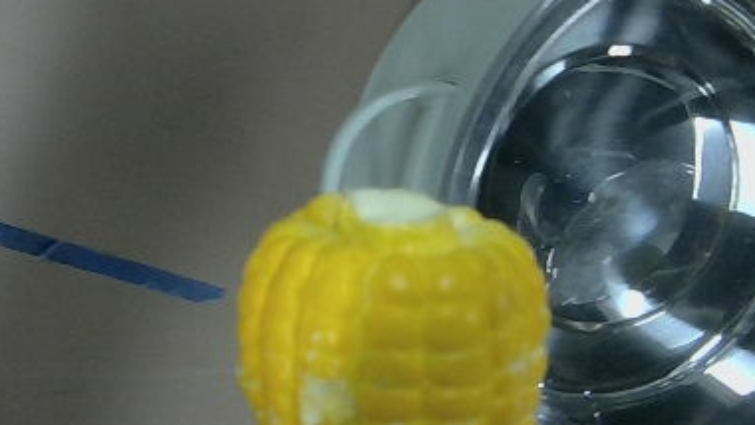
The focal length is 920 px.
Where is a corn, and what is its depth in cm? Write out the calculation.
Position in the image: (394, 320)
Opposite edges: (253, 410), (535, 410)
Span in pixels = 535 - 253 = 282 px
True span ~ 4.1 cm
Depth = focal length * true span / span in pixels = 920 * 4.1 / 282 = 13.4 cm
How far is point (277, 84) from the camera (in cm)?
42.6
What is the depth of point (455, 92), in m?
0.310
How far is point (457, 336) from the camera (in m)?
0.125
